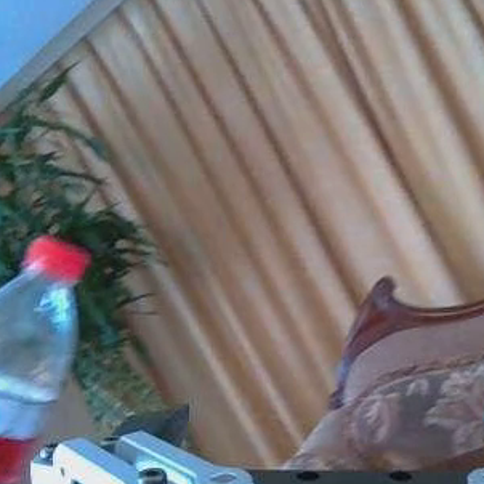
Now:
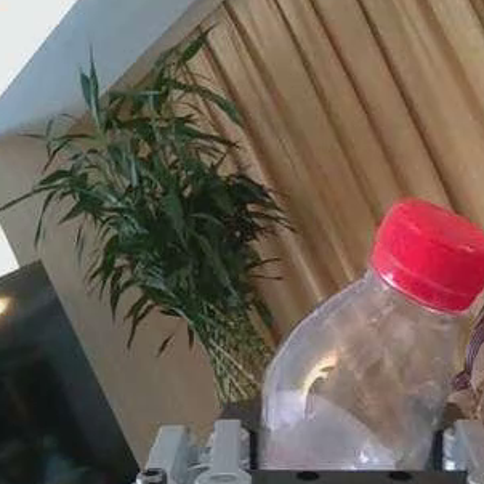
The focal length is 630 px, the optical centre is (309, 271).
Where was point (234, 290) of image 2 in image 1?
[108, 328]
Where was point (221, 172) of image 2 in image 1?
[89, 209]
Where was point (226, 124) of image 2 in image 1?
[92, 160]
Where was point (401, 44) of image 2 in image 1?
[262, 82]
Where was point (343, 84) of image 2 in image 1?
[209, 120]
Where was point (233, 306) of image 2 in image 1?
[107, 344]
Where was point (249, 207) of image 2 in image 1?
[119, 243]
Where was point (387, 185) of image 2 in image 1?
[256, 216]
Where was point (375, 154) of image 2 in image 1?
[243, 187]
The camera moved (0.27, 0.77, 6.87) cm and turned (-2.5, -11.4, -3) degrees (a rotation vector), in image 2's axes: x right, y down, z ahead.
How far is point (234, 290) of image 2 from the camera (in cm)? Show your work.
Match in image 1: (108, 328)
Lens distortion: small
With the camera's turn undone = (108, 328) rotated by (2.5, 11.4, 3) degrees = (238, 292)
Parallax in x = 238 - 234 = 4 px, too small to triangulate
Depth ≈ 218.2 cm
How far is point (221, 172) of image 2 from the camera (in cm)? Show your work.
Match in image 1: (89, 209)
Lens distortion: small
With the camera's turn undone = (89, 209) rotated by (2.5, 11.4, 3) degrees = (225, 177)
Parallax in y = 177 - 172 = 5 px, too small to triangulate
Depth ≈ 273.9 cm
